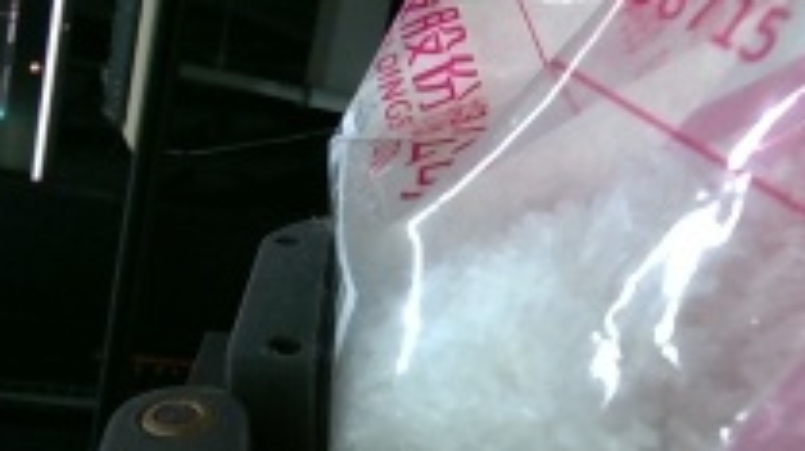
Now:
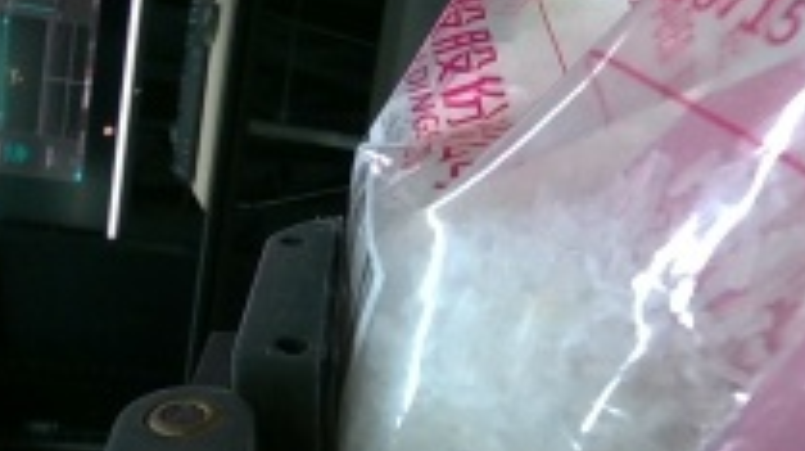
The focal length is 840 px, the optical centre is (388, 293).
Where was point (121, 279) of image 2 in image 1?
[45, 223]
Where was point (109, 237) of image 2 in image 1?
[33, 178]
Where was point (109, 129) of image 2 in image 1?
[36, 65]
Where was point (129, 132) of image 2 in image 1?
[56, 70]
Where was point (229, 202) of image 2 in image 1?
[158, 146]
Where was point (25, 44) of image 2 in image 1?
out of view
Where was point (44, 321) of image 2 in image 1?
out of view
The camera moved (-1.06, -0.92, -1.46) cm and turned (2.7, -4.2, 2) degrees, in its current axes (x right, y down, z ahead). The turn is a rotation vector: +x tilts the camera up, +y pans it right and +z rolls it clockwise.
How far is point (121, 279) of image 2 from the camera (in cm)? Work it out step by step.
In image 1: (45, 223)
Lens distortion: small
With the camera's turn undone = (45, 223) rotated by (-2.7, 4.2, -2) degrees = (114, 275)
Disparity in x = 114 − 121 = -7 px, too small to triangulate
Depth by eye ≈ 176.4 cm
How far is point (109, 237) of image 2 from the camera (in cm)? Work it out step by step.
In image 1: (33, 178)
Lens distortion: small
With the camera's turn undone = (33, 178) rotated by (-2.7, 4.2, -2) degrees = (102, 232)
Disparity in x = 102 − 109 = -7 px, too small to triangulate
Depth by eye ≈ 172.9 cm
